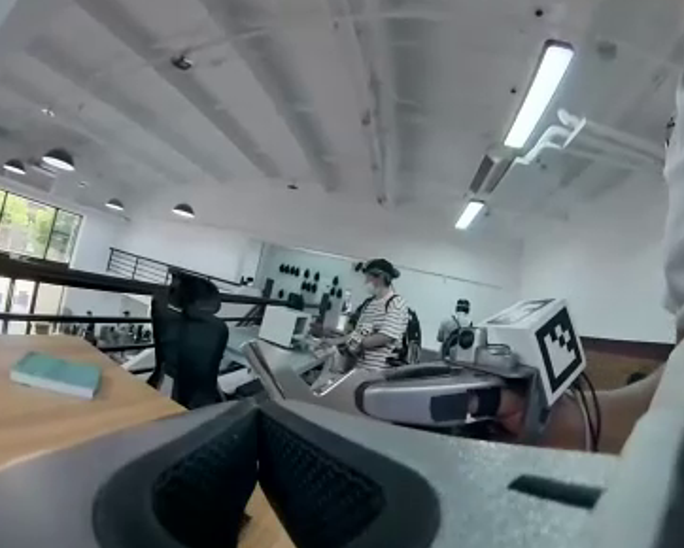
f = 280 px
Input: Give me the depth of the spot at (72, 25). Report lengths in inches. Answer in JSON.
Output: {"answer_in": 64.3}
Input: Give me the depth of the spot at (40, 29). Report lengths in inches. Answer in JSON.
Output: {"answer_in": 57.6}
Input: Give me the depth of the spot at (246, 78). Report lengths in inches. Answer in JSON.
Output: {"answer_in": 120.0}
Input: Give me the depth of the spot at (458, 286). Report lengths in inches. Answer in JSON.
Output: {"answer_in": 219.7}
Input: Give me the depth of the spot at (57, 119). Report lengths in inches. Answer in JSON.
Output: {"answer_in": 120.3}
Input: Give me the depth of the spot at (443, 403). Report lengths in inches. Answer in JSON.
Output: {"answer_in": 7.9}
